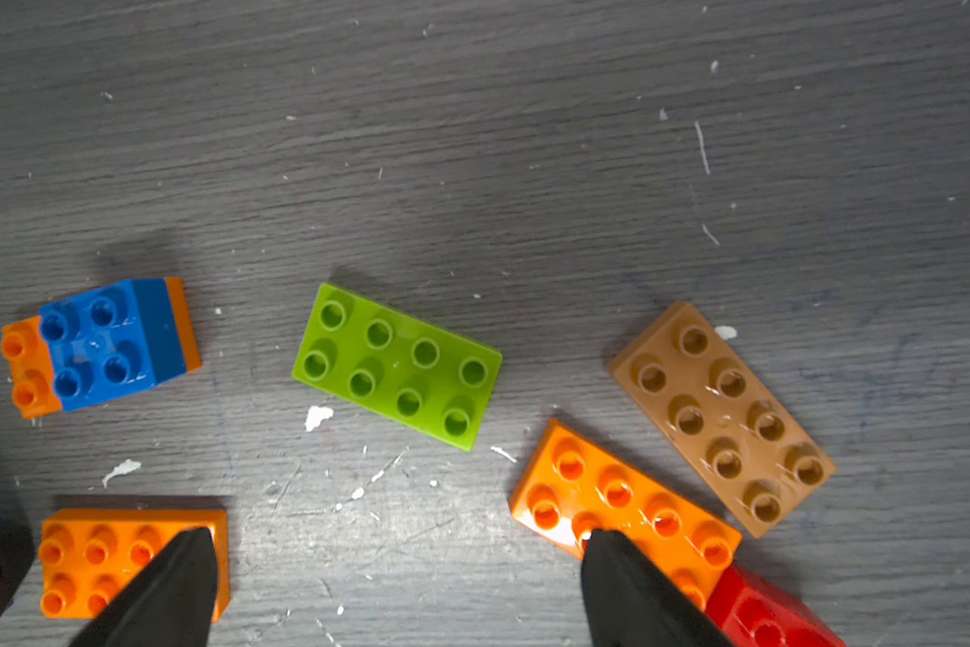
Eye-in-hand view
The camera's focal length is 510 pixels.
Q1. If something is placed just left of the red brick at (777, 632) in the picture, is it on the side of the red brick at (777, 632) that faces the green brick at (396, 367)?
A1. Yes

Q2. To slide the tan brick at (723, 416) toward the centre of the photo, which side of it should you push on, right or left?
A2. Right

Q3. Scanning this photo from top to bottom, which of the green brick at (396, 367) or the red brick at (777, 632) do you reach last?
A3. The red brick

